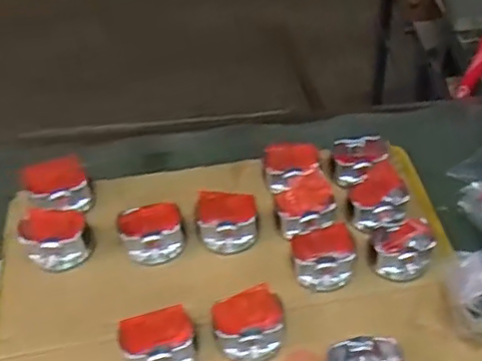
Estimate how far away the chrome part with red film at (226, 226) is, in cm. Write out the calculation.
Edges: (195, 222), (258, 222)
Real span ≈ 7.3 cm
Apparent span = 258 - 195 = 63 px
Focal length ≈ 600 px
Distance = focal length * real span / apparent span = 600 * 7.3 / 63 = 69.5 cm
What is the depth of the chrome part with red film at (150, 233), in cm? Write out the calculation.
Edges: (116, 230), (184, 230)
Real span ≈ 7.7 cm
Apparent span = 184 - 116 = 68 px
Distance = focal length * real span / apparent span = 600 * 7.7 / 68 = 67.9 cm
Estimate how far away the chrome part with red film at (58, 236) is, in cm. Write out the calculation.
Edges: (17, 239), (91, 239)
Real span ≈ 8.3 cm
Apparent span = 91 - 17 = 74 px
Distance = focal length * real span / apparent span = 600 * 8.3 / 74 = 67.3 cm
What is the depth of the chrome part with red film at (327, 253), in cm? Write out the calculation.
Edges: (329, 225), (329, 292)
Real span ≈ 7.3 cm
Apparent span = 292 - 225 = 67 px
Distance = focal length * real span / apparent span = 600 * 7.3 / 67 = 65.4 cm
